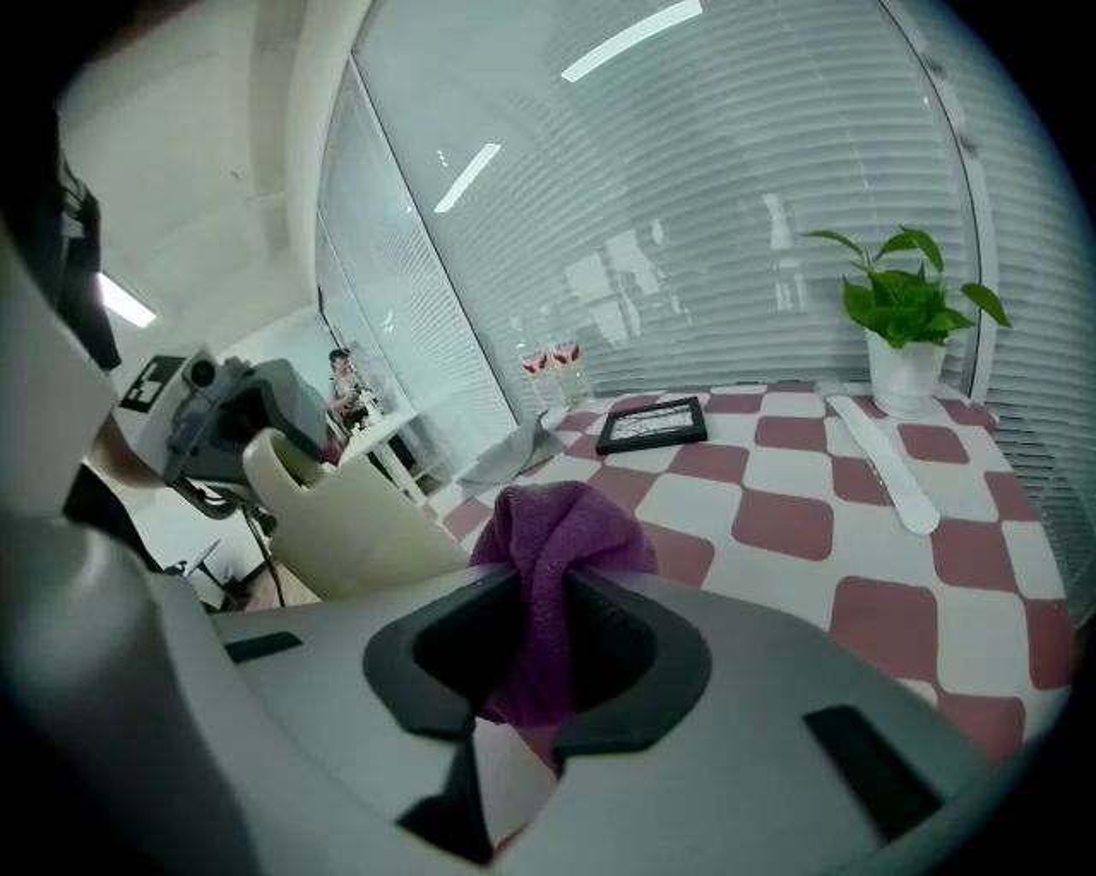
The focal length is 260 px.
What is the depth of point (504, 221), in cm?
50.0
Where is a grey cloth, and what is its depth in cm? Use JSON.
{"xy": [531, 442], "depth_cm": 45.7}
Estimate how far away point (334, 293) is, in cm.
160.2
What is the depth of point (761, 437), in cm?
25.6
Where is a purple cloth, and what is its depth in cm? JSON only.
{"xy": [550, 527], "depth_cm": 10.4}
